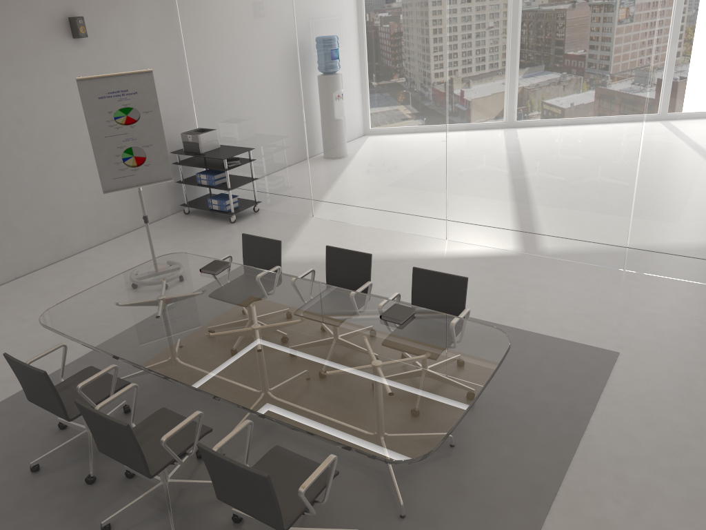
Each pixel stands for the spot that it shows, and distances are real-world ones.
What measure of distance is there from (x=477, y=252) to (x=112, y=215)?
4.44 metres

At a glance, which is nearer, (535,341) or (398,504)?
(398,504)

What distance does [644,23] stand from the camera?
506 cm

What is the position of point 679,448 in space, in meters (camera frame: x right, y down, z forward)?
(1.97, 1.11, 3.69)

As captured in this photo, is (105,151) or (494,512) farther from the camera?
(105,151)

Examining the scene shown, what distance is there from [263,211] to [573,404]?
5.16 m

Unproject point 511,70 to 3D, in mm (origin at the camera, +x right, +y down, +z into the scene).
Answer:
(1501, -1841, 5799)

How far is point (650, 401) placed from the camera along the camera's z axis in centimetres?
412

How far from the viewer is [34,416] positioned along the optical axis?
438cm

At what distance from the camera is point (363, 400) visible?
3.14m

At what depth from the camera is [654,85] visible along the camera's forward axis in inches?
204

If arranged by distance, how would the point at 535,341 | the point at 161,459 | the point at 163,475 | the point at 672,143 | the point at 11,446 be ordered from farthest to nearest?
the point at 672,143, the point at 535,341, the point at 11,446, the point at 163,475, the point at 161,459

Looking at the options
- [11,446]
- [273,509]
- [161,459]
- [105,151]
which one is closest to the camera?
[273,509]

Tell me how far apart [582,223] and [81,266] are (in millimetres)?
5383

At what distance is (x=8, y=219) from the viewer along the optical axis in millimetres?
6476

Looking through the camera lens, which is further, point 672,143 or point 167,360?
point 672,143

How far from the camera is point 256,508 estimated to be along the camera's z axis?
279 centimetres

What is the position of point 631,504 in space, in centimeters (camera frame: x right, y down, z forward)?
(152, 131, 333)

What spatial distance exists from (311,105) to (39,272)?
3.60 meters

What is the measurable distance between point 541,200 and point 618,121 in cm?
104

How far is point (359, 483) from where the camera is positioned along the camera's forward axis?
3592mm

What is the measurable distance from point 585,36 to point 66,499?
5.31 metres

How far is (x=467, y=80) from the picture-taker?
6068 mm
